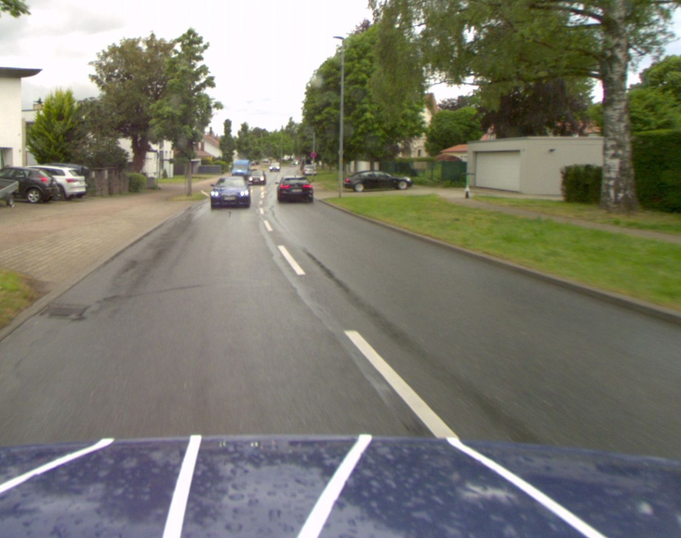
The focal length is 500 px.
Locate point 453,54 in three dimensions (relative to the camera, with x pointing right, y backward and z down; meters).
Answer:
(3.32, -16.41, -6.71)

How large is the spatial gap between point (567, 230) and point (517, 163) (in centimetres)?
2024

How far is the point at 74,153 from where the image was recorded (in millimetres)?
29906

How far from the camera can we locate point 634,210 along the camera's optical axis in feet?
57.8

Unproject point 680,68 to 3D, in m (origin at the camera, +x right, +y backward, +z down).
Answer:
(41.03, -75.05, -26.12)

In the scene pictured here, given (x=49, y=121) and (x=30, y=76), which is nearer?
(x=30, y=76)

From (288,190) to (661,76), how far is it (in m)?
69.7

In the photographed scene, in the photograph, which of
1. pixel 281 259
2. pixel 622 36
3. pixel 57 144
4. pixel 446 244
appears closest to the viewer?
pixel 281 259

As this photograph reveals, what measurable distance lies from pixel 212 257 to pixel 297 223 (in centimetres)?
712

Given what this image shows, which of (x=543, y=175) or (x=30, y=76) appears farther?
(x=543, y=175)

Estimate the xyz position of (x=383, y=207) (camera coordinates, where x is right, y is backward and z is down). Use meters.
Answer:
(1.40, -20.47, -2.40)

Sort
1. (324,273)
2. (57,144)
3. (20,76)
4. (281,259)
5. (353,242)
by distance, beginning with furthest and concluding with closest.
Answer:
(57,144), (20,76), (353,242), (281,259), (324,273)

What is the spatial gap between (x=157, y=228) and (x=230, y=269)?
7.04 metres

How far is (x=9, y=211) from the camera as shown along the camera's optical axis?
1555cm

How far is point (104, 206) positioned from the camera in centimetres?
2041

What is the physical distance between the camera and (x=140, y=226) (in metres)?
14.9

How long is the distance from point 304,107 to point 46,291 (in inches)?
1382

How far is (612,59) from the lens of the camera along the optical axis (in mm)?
16868

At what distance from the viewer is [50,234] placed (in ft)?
37.5

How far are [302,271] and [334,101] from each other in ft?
96.5

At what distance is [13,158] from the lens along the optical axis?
2357 cm

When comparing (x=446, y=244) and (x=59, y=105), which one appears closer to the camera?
(x=446, y=244)

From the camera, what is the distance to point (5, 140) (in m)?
22.3
